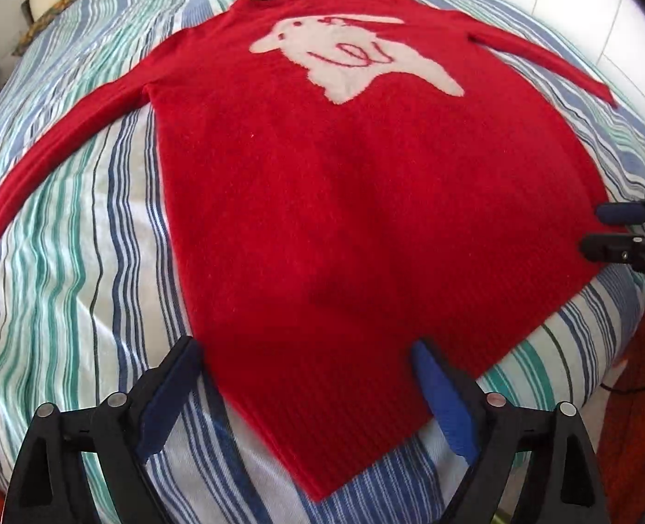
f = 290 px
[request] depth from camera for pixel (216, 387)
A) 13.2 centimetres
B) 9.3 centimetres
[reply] B
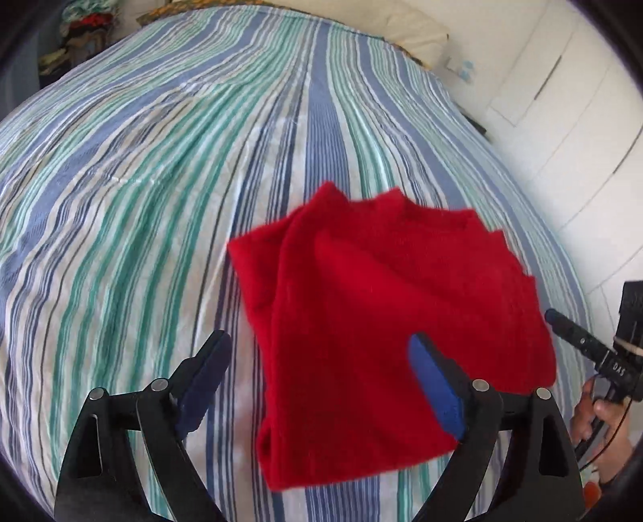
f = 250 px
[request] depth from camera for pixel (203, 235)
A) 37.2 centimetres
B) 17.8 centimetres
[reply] B
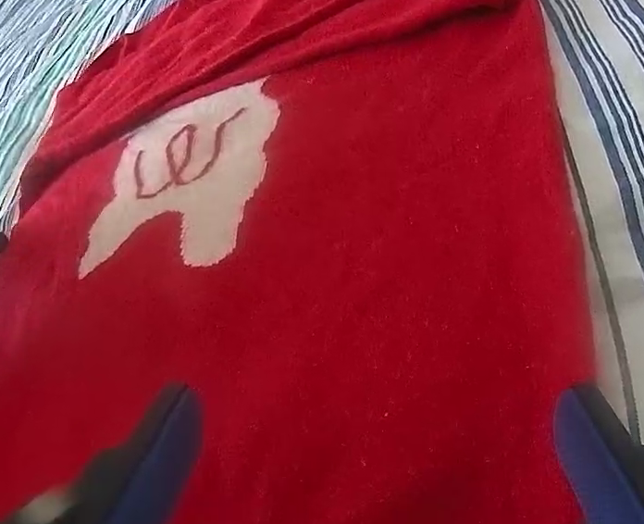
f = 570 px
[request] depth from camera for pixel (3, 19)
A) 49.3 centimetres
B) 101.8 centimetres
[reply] B
